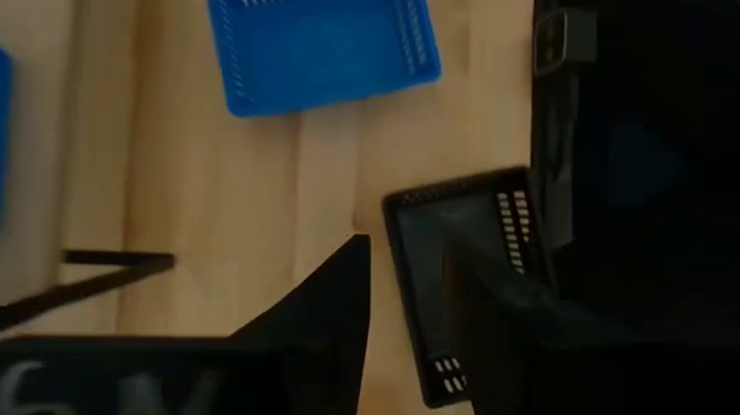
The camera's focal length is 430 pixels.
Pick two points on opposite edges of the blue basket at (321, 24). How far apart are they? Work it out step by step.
Actual size ≈ 15.1 cm
Edge pixels: (214, 42), (426, 6)
Size in the image = sqrt((426 - 214)^2 + (42 - 6)^2) = 215 px
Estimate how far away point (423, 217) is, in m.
0.36
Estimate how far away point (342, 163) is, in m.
0.36
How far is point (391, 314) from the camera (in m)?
0.36
